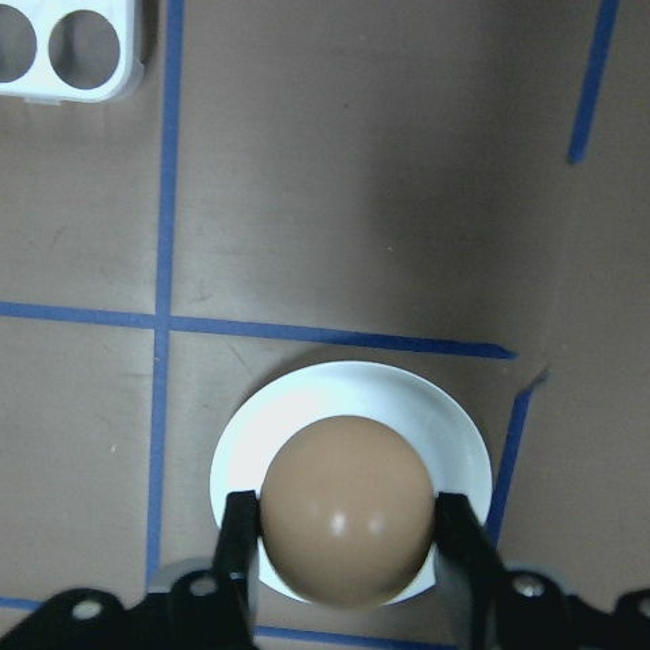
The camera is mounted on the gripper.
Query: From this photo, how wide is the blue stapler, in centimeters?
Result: no blue stapler visible
